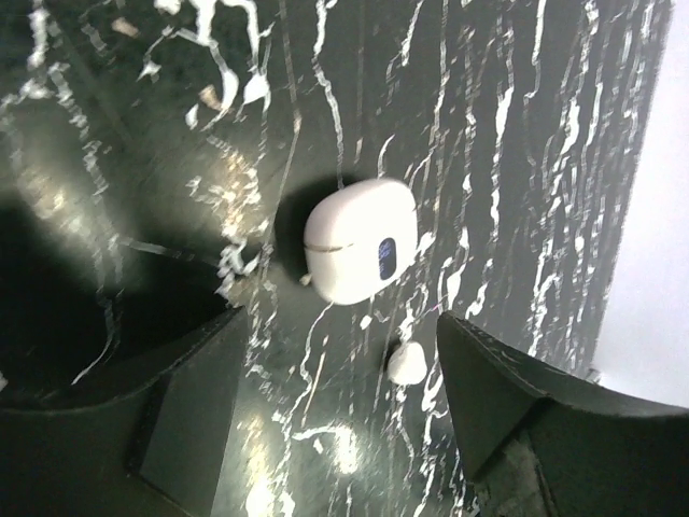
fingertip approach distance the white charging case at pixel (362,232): 2.7 cm.
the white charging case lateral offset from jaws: 0.8 cm right.
